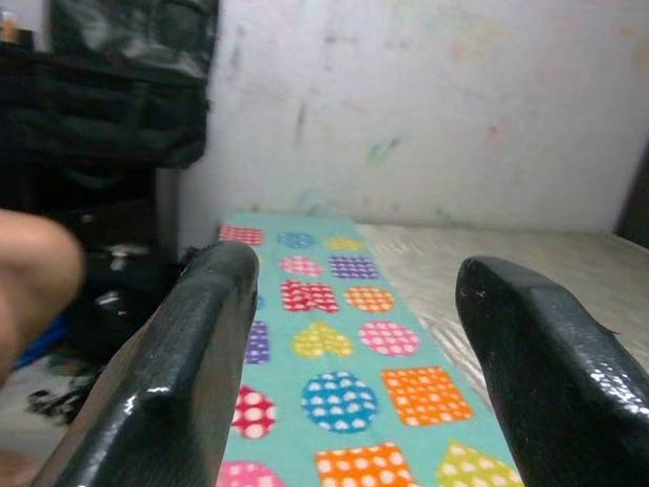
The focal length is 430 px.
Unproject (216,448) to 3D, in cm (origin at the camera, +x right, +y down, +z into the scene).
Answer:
(-1.8, 3.4, 7.1)

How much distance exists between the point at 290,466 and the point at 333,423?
0.101 m

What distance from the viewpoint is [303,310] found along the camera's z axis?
908 mm

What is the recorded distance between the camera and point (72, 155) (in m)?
0.918

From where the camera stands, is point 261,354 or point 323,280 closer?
point 261,354

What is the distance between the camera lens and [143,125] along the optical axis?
0.929 m

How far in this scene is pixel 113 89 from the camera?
0.904 metres

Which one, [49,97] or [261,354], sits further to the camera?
[49,97]

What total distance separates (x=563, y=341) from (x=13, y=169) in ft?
3.663

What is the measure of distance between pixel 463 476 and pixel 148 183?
851mm

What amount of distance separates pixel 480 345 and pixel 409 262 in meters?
1.171

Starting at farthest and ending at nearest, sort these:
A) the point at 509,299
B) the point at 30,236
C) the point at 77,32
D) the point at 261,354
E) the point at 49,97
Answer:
the point at 77,32 → the point at 49,97 → the point at 261,354 → the point at 30,236 → the point at 509,299

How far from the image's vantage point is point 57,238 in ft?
1.982

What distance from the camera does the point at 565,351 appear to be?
62 mm

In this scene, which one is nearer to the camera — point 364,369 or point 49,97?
point 364,369

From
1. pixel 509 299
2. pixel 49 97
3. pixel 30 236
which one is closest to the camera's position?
pixel 509 299

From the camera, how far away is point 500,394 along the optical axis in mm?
80

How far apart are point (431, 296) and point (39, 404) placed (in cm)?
99.1

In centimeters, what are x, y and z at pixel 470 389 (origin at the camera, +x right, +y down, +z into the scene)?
(25.4, 25.2, 74.1)

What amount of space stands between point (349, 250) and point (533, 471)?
46.47 inches

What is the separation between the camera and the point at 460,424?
658 millimetres

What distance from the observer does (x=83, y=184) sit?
95.2 cm

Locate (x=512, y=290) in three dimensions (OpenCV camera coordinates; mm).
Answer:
(34, 8, 76)
